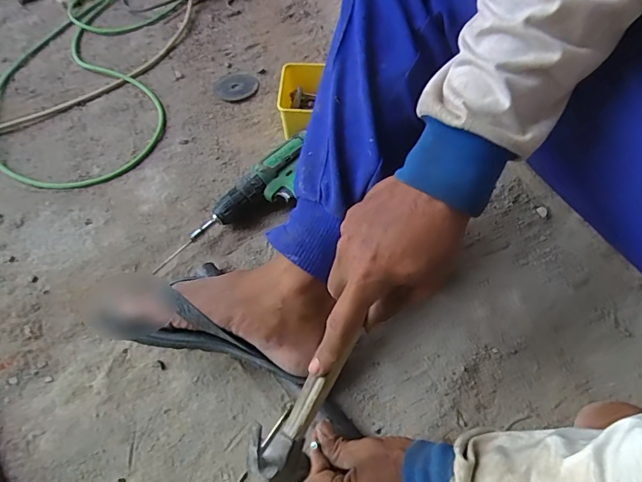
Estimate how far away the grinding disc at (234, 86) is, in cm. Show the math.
Edge pixels: (214, 90), (259, 85)
Physical span ≈ 8.1 cm
Apparent span = √((259 - 214)² + (90 - 85)²) = 45 px
Focal length ≈ 430 px
Distance = focal length × physical span / apparent span = 430 × 8.1 / 45 = 77.4 cm
